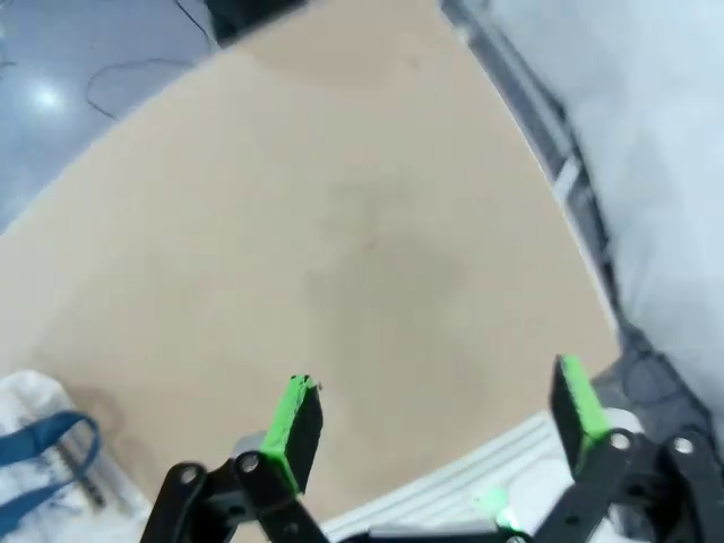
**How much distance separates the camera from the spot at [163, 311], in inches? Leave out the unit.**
18.6

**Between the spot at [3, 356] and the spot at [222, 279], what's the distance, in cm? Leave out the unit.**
42.5

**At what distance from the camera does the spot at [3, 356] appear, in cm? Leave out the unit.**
48.0

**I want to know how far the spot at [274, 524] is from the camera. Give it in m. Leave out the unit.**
0.074

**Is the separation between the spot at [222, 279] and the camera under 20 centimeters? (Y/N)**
N

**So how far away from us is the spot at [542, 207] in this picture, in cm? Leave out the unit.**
46.8

